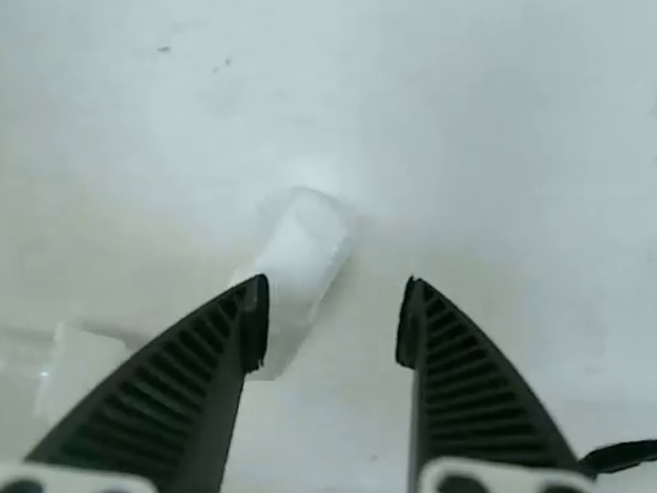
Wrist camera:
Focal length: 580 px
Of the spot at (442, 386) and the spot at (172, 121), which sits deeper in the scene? spot at (172, 121)
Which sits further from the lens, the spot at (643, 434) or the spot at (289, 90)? spot at (643, 434)
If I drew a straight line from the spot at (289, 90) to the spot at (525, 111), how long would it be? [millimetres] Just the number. 56
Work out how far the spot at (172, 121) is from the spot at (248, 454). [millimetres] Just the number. 120
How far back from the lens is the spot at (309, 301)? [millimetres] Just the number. 148
